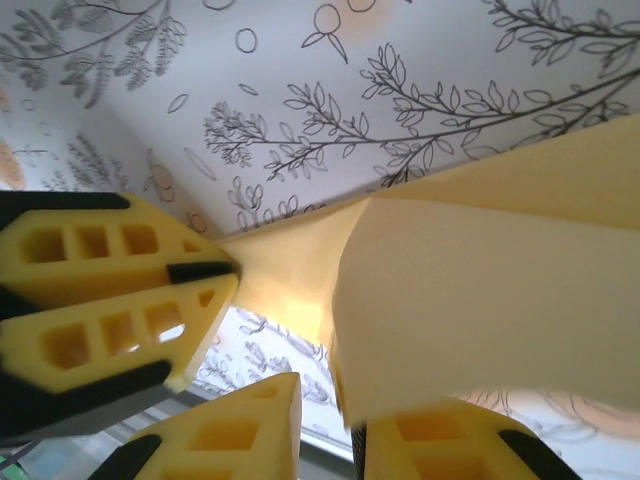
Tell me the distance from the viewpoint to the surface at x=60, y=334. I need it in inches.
Around 3.6 in

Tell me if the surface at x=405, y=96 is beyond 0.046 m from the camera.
Yes

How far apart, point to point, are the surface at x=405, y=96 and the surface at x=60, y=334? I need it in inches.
Around 3.8 in

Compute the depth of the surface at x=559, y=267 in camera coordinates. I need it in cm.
Around 6.9 cm

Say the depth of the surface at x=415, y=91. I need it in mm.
Around 80 mm

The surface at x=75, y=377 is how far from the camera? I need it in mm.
Around 88 mm

